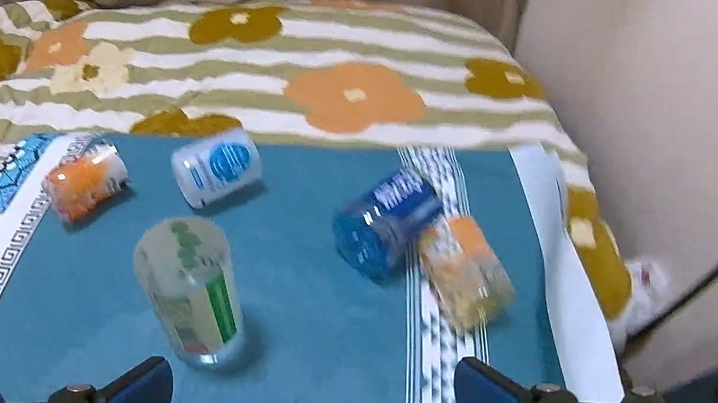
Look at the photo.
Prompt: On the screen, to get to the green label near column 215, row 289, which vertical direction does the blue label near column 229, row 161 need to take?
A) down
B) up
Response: A

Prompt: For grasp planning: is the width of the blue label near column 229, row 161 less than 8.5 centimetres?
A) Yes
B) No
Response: A

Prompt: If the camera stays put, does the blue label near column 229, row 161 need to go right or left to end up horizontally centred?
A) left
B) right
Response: B

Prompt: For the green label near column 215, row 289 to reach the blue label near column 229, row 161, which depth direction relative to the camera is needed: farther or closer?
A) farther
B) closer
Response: A

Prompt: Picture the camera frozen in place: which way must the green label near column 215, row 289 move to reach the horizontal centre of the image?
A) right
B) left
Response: A

